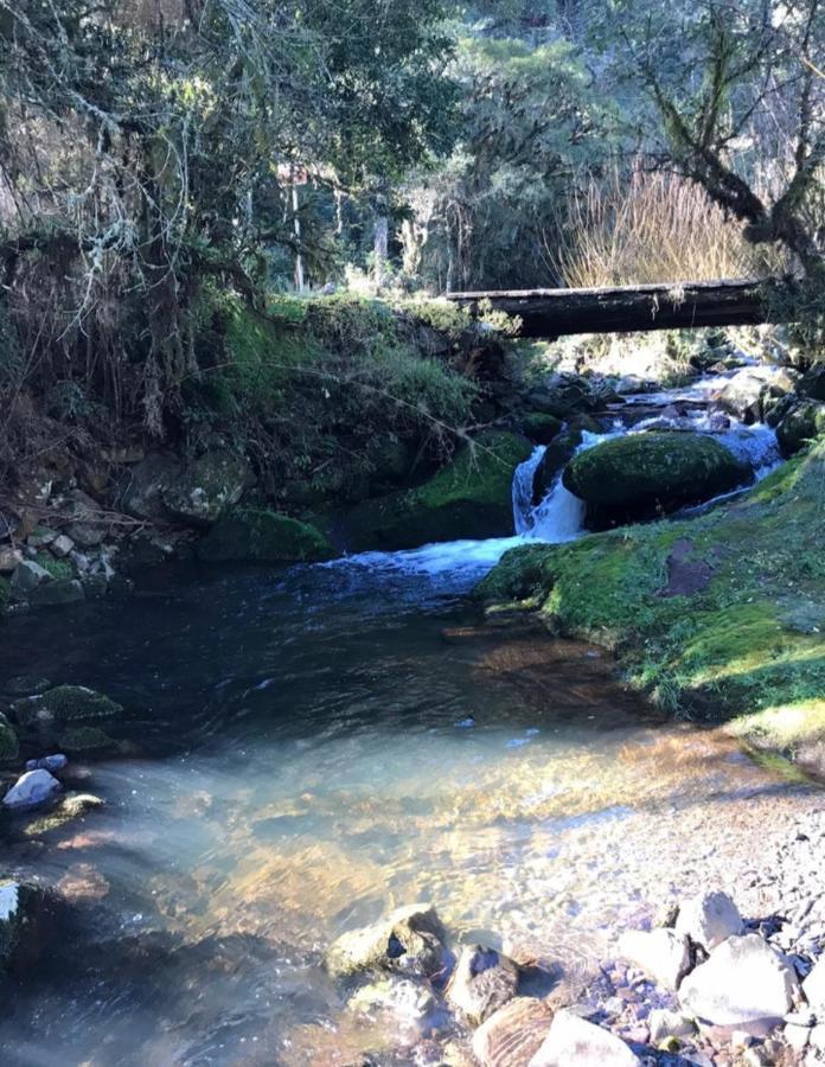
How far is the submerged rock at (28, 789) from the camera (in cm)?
481.2
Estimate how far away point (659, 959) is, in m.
3.209
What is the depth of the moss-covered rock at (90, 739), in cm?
550.8
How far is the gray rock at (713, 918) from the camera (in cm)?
326.0
